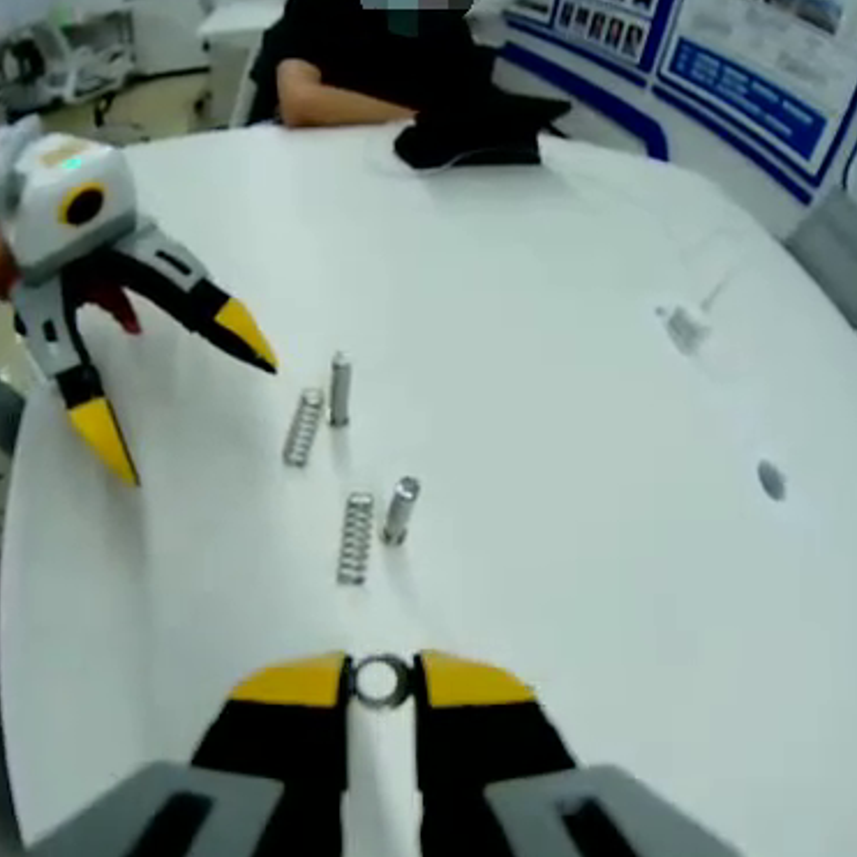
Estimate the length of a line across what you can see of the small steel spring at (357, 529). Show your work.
Actual size ~ 5.2 cm
Endpoints: (351, 582), (362, 492)
Size in the image = sqrt((362 - 351)**2 + (582 - 492)**2) = 91 px
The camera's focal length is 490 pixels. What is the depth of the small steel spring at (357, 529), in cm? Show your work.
Depth = focal length * actual size / size in the image = 490 * 5.2 / 91 = 28.0 cm
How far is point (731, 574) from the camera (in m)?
0.28
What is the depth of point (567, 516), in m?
0.29
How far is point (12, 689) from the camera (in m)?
0.18
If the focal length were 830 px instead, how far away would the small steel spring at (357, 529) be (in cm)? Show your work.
Depth = focal length * actual size / size in the image = 830 * 5.2 / 91 = 47.4 cm
